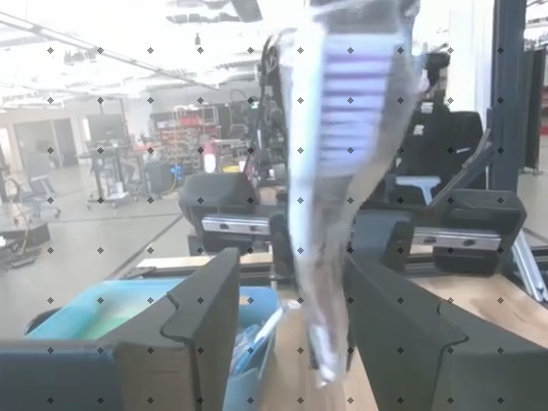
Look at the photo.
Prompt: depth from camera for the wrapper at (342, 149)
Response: It's 71 millimeters away.

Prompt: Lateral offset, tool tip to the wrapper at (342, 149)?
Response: 6 millimeters to the right, approximately.

